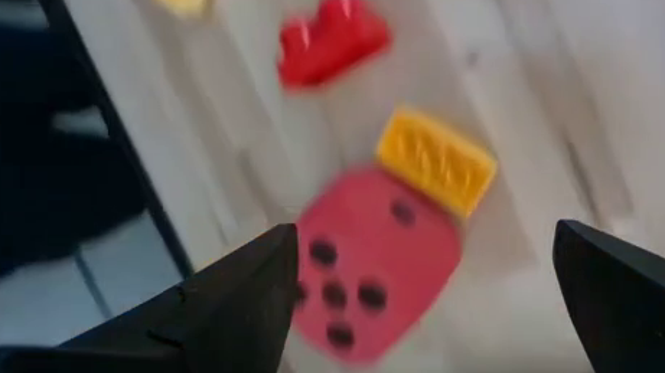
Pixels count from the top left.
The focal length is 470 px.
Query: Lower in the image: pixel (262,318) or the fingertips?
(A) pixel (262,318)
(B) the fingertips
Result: A
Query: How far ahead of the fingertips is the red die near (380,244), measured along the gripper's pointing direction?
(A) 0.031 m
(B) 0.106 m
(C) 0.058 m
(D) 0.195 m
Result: B
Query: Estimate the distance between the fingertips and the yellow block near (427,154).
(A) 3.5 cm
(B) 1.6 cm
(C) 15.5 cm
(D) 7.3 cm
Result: C
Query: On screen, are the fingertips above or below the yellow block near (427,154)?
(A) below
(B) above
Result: A
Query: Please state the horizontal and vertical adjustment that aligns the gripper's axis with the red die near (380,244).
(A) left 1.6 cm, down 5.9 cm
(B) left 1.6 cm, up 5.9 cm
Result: A
